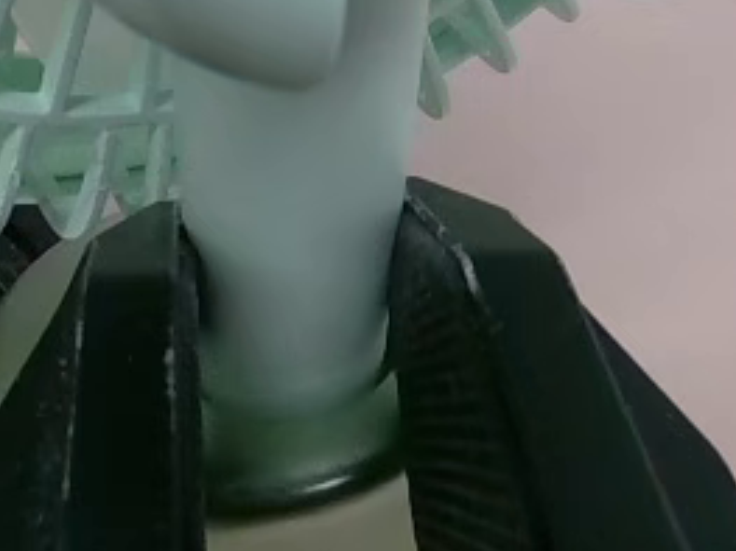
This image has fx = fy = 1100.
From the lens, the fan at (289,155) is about 7.6 centimeters away.
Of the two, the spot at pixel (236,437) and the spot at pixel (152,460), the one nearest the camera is the spot at pixel (152,460).
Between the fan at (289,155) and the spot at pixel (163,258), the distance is 1.1 centimeters.
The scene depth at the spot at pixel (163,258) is 7.5 centimeters.
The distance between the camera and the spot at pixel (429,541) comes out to 8.3 centimeters.
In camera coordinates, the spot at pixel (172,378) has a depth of 6.8 centimeters.
